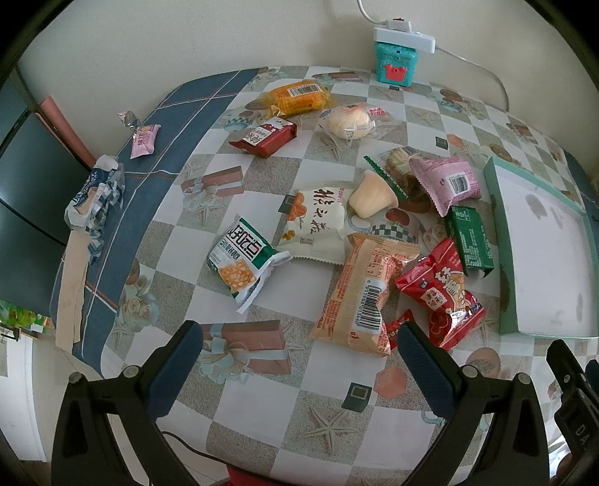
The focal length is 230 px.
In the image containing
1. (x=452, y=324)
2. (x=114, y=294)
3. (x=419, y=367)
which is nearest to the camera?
(x=419, y=367)

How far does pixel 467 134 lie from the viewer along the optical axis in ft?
0.87

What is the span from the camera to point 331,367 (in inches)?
7.14

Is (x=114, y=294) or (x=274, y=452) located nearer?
(x=274, y=452)

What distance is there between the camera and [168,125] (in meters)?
0.38

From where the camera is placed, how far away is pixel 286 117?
31.3 centimetres

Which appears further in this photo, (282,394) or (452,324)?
(282,394)

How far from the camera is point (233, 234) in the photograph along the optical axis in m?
0.21

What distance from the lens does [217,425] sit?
0.17m

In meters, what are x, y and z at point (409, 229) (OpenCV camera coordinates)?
(0.116, -0.029, 0.220)

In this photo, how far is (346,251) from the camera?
213 mm

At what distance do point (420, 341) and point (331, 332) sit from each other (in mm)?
94

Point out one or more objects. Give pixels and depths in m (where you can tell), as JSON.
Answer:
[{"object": "small pink sweet", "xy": [144, 138], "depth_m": 0.319}, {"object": "white pack", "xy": [318, 224], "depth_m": 0.215}, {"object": "green pack", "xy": [469, 239], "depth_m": 0.180}, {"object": "green-and-white pack", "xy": [243, 257], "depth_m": 0.201}, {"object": "pink pack", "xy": [447, 183], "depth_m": 0.181}, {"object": "shallow teal tray", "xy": [546, 249]}]

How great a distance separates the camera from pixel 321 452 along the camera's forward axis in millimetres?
148

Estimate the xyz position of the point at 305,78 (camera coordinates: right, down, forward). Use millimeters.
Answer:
(13, -366, 367)

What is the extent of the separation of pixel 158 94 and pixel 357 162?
0.73 metres

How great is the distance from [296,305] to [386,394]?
11.7 cm

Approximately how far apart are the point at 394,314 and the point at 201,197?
262 millimetres
